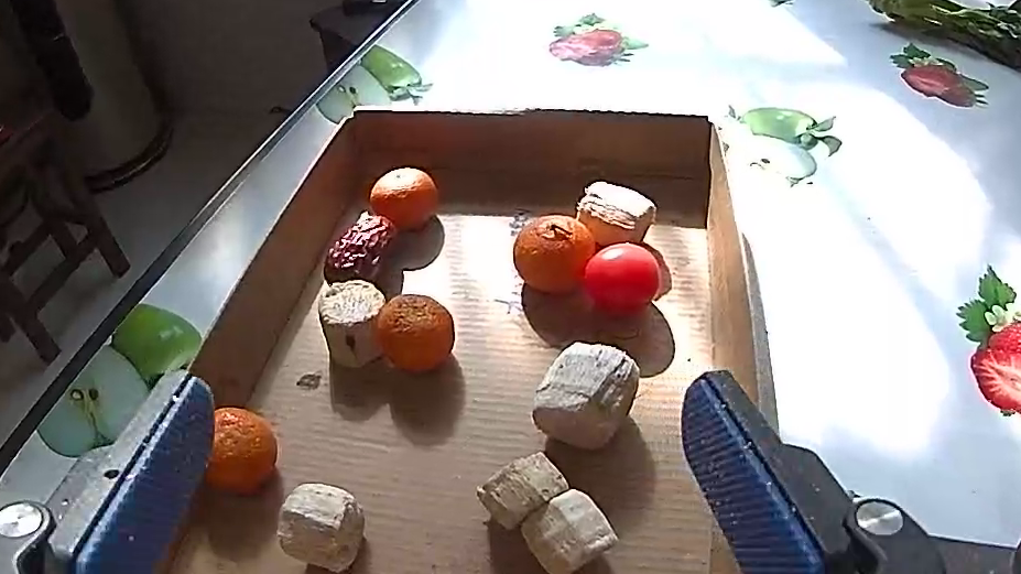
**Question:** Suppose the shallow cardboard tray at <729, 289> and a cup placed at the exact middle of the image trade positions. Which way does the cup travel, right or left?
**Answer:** Right.

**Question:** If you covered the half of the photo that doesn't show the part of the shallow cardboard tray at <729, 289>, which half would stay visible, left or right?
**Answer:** Right.

